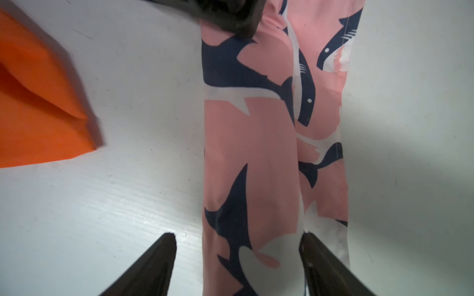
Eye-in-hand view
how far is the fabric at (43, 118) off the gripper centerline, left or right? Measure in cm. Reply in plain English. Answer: Relative to the jaws, the side-to-side position of the fabric at (43, 118) is 14.1 centimeters to the left.
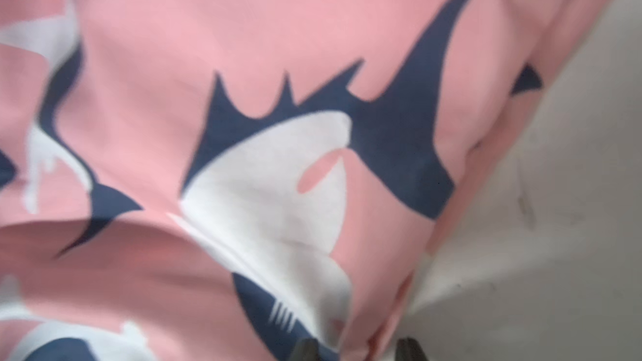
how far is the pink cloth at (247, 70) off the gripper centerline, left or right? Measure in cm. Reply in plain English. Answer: Relative to the jaws, the side-to-side position of the pink cloth is 3.0 centimeters to the left.
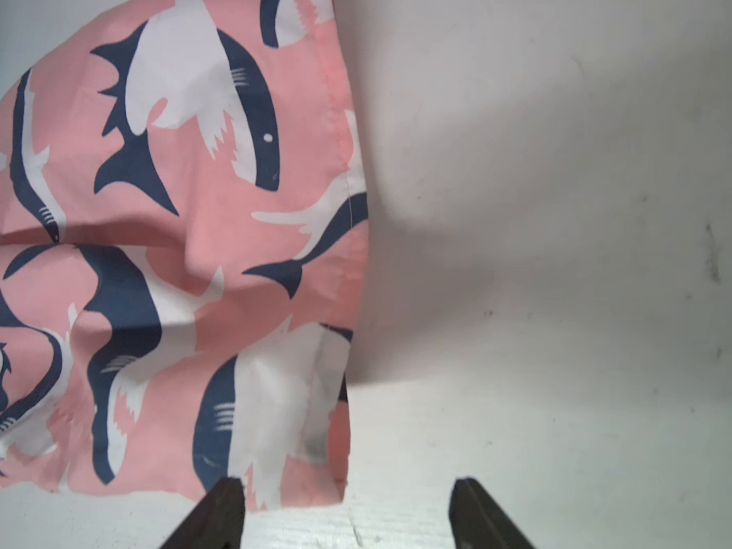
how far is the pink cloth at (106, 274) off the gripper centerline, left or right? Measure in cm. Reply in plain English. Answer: Relative to the jaws, the side-to-side position of the pink cloth is 12.7 centimeters to the left.
